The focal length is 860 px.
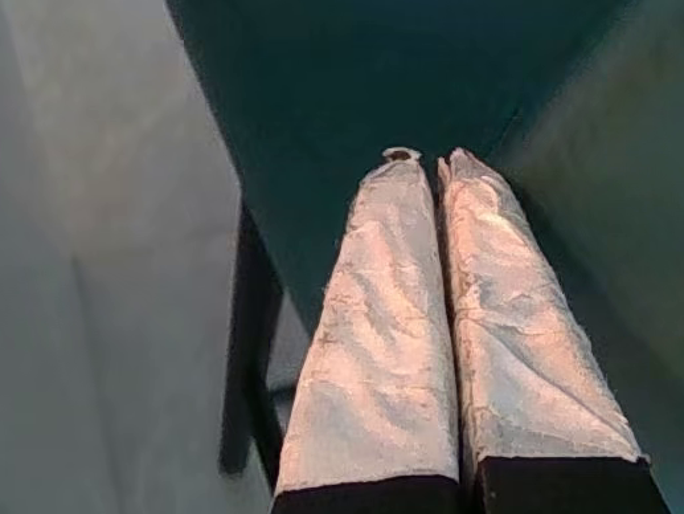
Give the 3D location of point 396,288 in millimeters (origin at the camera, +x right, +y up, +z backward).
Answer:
(6, -4, -102)

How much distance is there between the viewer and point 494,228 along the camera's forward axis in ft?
0.366

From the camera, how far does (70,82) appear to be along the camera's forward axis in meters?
1.190

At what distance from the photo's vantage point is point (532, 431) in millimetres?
84

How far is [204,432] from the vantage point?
845 millimetres

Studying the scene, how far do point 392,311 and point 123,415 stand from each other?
79.9 centimetres

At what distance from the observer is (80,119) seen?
113.5 cm

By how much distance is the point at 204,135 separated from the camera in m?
1.129

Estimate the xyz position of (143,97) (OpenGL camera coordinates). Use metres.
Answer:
(-0.272, 0.220, -1.180)

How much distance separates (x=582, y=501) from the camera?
3.02 inches

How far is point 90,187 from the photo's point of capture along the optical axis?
1053mm

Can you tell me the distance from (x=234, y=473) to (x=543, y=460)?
2.467 ft

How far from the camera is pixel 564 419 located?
85 millimetres

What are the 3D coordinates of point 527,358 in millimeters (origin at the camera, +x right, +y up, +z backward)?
(20, -11, -92)

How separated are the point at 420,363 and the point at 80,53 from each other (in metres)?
1.243
